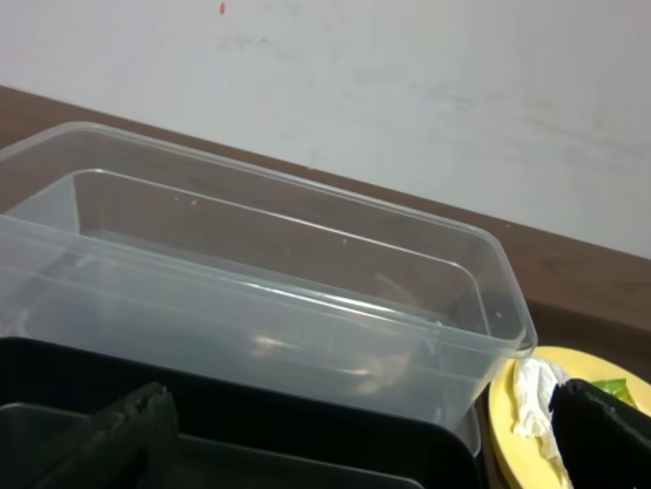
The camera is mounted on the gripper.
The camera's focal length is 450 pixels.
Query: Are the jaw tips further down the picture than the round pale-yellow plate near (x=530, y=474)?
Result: No
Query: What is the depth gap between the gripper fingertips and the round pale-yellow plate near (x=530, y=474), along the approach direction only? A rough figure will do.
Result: 12 cm
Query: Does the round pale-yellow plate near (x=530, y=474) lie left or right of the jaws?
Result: Right
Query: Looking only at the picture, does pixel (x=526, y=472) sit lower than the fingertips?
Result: Yes
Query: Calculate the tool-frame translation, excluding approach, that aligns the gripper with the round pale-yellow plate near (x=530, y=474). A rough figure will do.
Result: 11 cm to the right / 18 cm down
